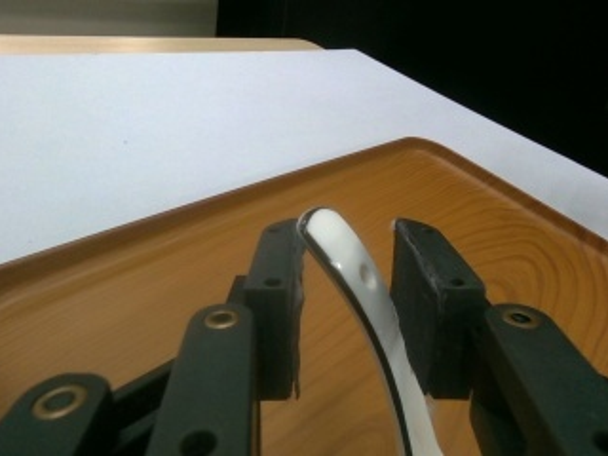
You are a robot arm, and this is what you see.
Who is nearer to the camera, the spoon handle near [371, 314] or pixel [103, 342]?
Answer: The spoon handle near [371, 314] is closest.
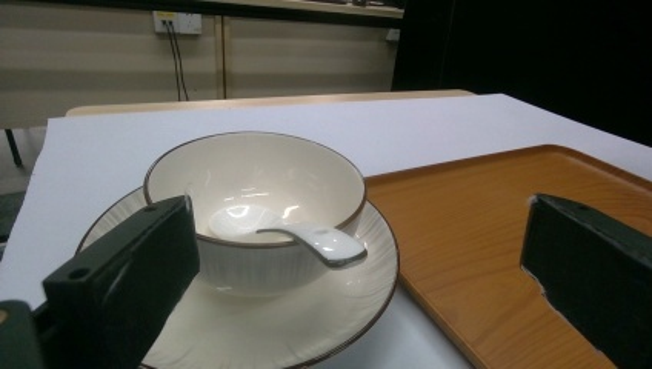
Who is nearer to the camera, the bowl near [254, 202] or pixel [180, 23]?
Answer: The bowl near [254, 202] is closest.
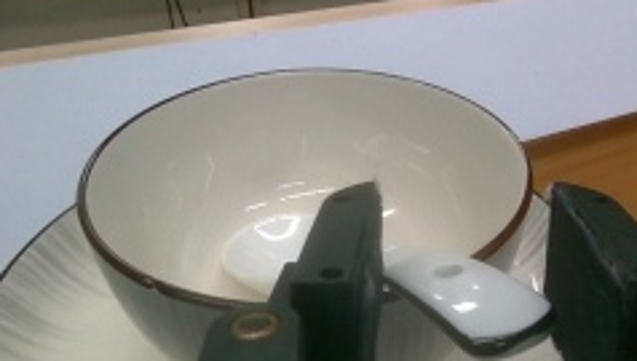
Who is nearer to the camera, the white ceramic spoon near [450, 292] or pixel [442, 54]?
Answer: The white ceramic spoon near [450, 292] is closest.
